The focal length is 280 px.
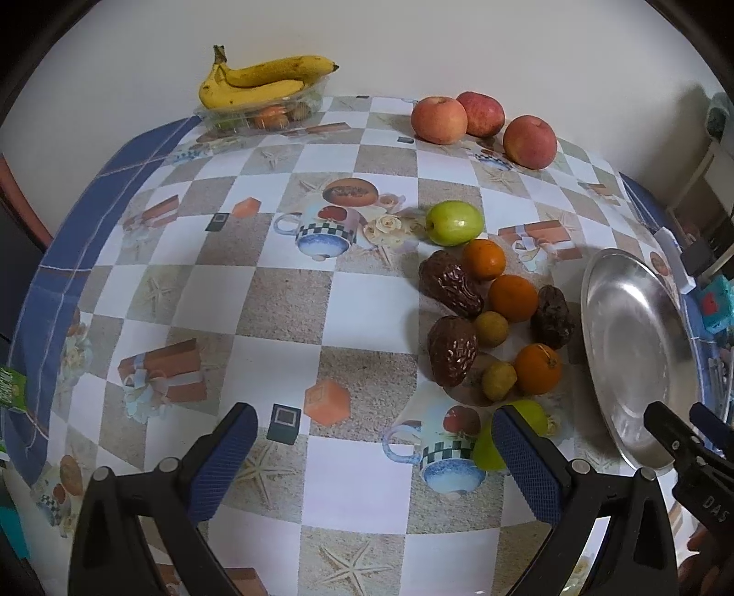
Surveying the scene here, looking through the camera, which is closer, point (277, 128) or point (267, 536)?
point (267, 536)

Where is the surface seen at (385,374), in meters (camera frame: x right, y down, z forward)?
(0.009, 0.034, 0.186)

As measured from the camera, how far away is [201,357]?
0.183 metres

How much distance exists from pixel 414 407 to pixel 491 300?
93 mm

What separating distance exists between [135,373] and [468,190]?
35.8 cm

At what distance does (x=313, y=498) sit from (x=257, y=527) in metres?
0.046

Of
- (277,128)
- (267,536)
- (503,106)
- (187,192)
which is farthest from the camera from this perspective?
(503,106)

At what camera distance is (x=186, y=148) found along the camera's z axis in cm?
30.9

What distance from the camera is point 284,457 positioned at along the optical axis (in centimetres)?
15.9

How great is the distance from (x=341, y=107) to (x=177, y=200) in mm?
284

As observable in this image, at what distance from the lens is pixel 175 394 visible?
0.555ft

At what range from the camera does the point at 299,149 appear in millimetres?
284

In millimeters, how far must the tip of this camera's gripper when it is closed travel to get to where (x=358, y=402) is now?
50

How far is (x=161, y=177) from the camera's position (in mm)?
276

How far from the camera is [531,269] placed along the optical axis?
22.9 cm

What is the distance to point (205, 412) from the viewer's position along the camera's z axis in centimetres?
16.7

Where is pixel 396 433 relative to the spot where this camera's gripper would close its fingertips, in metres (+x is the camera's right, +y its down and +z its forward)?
(0.016, 0.035, 0.038)

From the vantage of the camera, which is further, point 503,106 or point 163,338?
point 503,106

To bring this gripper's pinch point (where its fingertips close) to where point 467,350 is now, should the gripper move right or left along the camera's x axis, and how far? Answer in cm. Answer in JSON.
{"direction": "right", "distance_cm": 5.9}

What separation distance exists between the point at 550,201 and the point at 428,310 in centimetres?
22.2

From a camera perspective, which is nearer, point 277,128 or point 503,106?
point 277,128

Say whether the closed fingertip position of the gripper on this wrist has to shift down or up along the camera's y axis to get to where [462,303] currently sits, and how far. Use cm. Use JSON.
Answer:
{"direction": "up", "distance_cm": 4.8}

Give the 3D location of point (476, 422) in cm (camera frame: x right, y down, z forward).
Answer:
(7.1, 6.7, 17.3)

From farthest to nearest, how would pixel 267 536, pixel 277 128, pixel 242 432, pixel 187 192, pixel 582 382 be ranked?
pixel 277 128 → pixel 187 192 → pixel 582 382 → pixel 267 536 → pixel 242 432

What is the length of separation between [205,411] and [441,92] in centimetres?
53.7

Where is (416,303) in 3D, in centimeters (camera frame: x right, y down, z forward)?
(3.4, -1.4, 20.9)

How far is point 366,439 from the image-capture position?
0.546 ft
